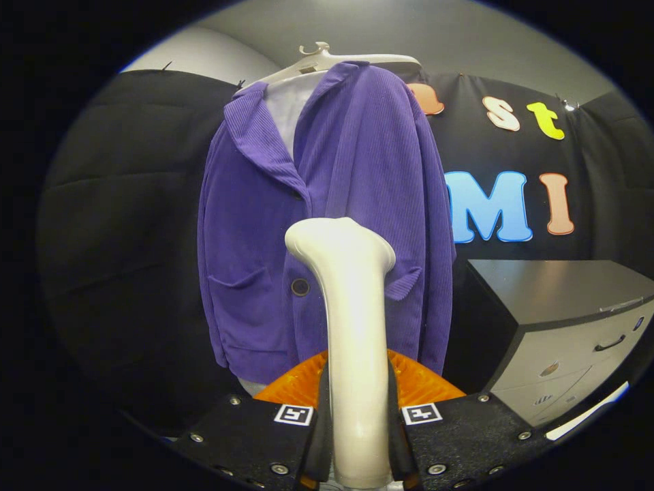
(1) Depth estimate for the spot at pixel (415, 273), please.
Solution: 22.6 cm
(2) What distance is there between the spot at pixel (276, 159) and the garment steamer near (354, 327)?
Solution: 24.2 cm
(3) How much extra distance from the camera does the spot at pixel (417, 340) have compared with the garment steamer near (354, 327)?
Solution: 11.7 cm
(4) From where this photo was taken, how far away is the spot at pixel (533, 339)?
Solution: 15.8 cm
